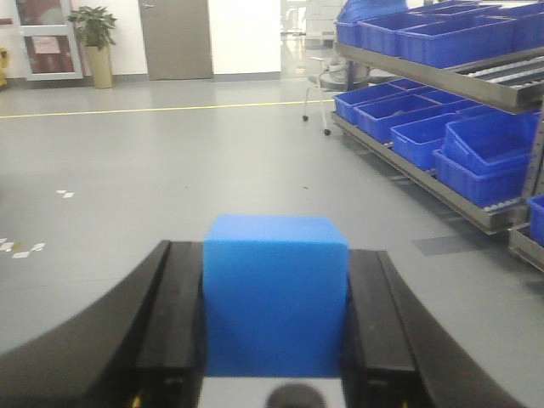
Can you measure pixel (280,263) to the shelf at (425,178)?
=> 2.2 metres
Can you measure pixel (363,102) to pixel (41,331)?
=> 2.3 metres
Can you measure the blue block at (274,294) to pixel (524,323)?
=> 1.7 metres
